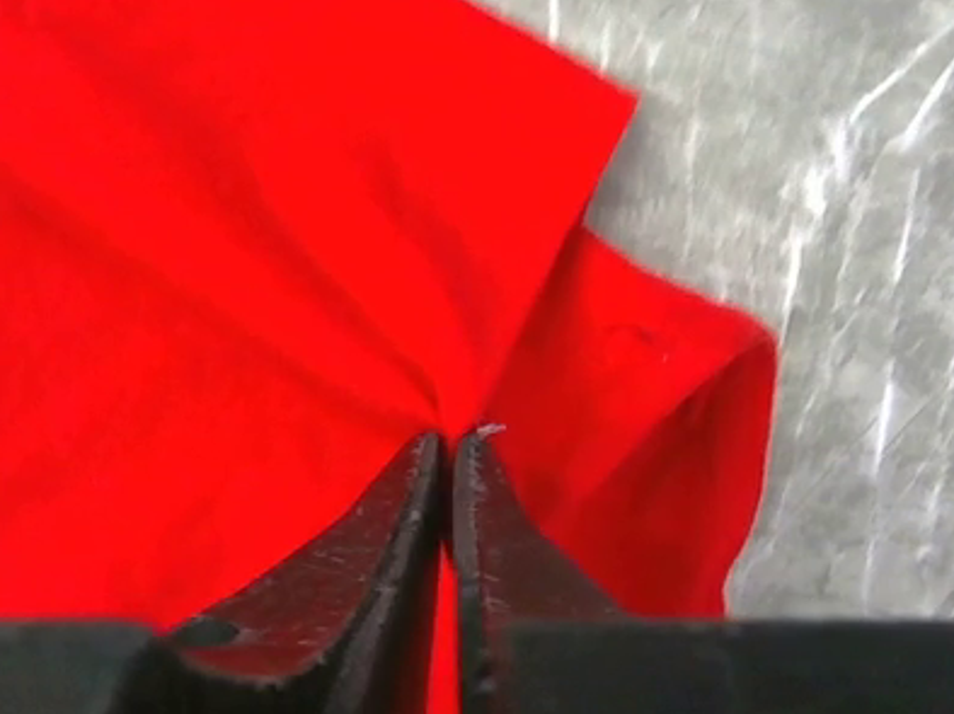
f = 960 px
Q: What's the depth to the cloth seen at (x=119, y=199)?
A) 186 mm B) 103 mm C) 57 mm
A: A) 186 mm
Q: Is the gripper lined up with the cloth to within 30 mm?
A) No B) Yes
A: A) No
